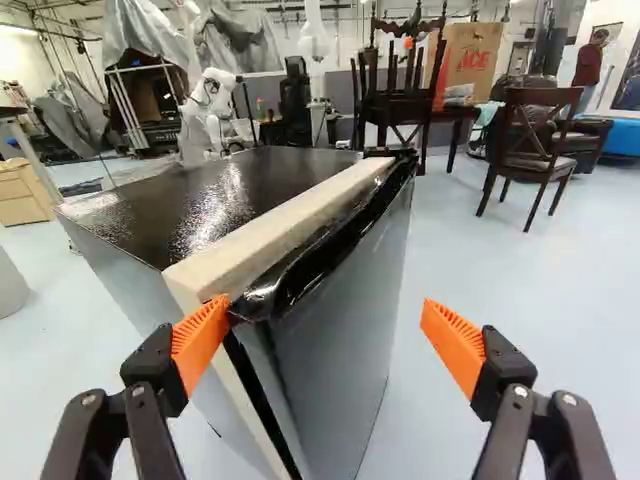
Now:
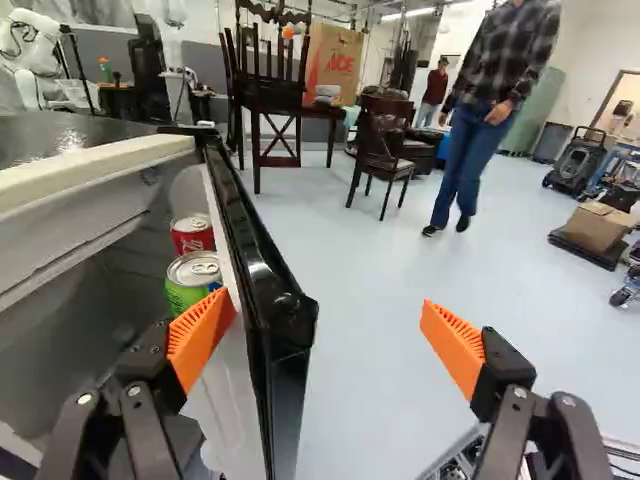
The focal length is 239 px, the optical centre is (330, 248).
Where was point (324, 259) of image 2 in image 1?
[458, 273]
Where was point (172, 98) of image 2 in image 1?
[314, 125]
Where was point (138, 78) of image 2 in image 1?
[285, 111]
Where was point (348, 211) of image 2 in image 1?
[480, 220]
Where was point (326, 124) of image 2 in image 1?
[450, 126]
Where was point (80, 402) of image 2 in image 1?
on the gripper
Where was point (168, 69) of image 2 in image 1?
[313, 100]
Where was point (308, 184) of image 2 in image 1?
[428, 192]
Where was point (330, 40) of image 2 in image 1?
[462, 38]
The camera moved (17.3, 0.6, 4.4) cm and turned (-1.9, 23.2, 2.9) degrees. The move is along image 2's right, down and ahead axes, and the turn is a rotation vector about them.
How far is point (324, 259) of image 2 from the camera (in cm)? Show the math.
Match in image 1: (458, 273)
Lens distortion: small
Corrected for the turn = (458, 273) rotated by (1.9, -23.2, -2.9) degrees = (351, 259)
Disparity in x = 351 − 324 = 27 px
Pixels from centre = 351 − 330 = 21 px
Depth = (focal length × move right − pixels from centre × move ahead) / disparity = (239 × 17.3 − 21 × 4.4) / 27 = (4134.7 − 92.4) / 27 = 4042.3 / 27 = 149.7 cm
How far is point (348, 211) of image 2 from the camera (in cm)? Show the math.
Match in image 1: (480, 220)
Lens distortion: small
Corrected for the turn = (480, 220) rotated by (1.9, -23.2, -2.9) degrees = (366, 212)
Disparity in x = 366 − 348 = 18 px
Pixels from centre = 366 − 330 = 36 px
Depth = (focal length × move right − pixels from centre × move ahead) / disparity = (239 × 17.3 − 36 × 4.4) / 18 = (4134.7 − 158.4) / 18 = 3976.3 / 18 = 220.9 cm
